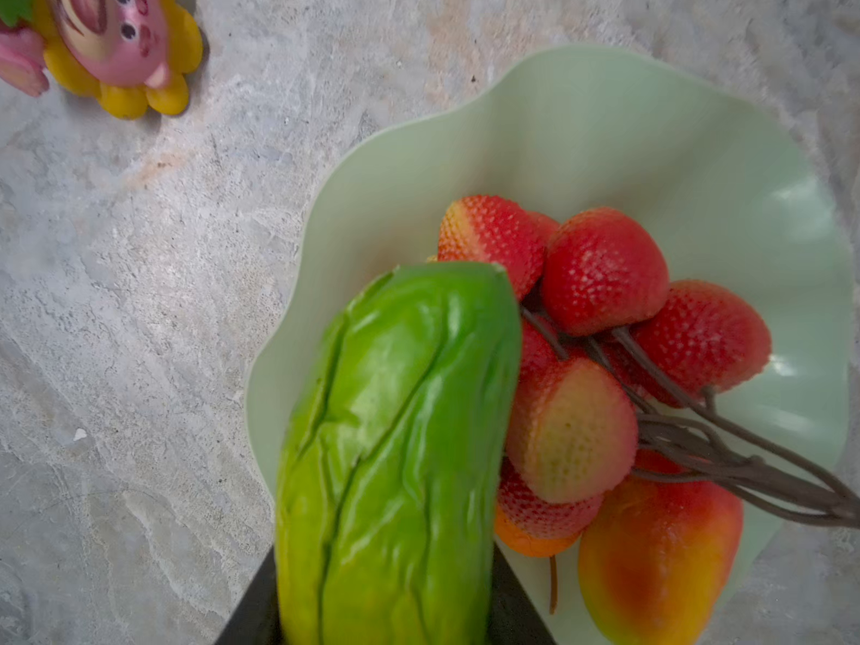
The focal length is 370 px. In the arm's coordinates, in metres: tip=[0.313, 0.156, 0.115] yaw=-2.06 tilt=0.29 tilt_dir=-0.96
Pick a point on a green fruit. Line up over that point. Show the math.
Green fruit: at (395, 444)
Going straight down, the gripper lands at: (366, 399)
Offset right in the picture ≈ -0.003 m
Offset up in the picture ≈ 0.042 m (measured parallel to the ground, though from here the point appears below the landing spot)
Picture right, in the arm's axes = (cos(yaw), sin(yaw)) = (cos(-2.06), sin(-2.06)) = (-0.470, -0.883)
Picture up, in the arm's axes = (-sin(yaw), cos(yaw)) = (0.883, -0.470)
Move = offset right * picture right + offset up * picture up = -0.003 * (-0.470, -0.883) + 0.042 * (0.883, -0.470) = (0.038, -0.017) m
Target = tip + move = (0.313, 0.156) + (0.038, -0.017) = (0.351, 0.139) m
Length of the move = sqrt(0.038^2 + (-0.017)^2) = 0.042 m
Lined up already (within 0.02 m)? 0.042 >= 0.02, so no
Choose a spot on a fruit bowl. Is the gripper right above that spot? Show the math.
Fruit bowl: at (598, 121)
Going straight down, the gripper lands at: (366, 399)
Offset right in the picture ≈ 0.079 m
Offset up in the picture ≈ 0.113 m
Picture right, in the arm's axes = (cos(yaw), sin(yaw)) = (cos(-2.06), sin(-2.06)) = (-0.470, -0.883)
Picture up, in the arm's axes = (-sin(yaw), cos(yaw)) = (0.883, -0.470)
Move = offset right * picture right + offset up * picture up = 0.079 * (-0.470, -0.883) + 0.113 * (0.883, -0.470) = (0.063, -0.123) m
Target = tip + move = (0.313, 0.156) + (0.063, -0.123) = (0.376, 0.033) m
Length of the move = sqrt(0.063^2 + (-0.123)^2) = 0.138 m
Lined up (within 0.02 m)? 0.138 >= 0.02, so no
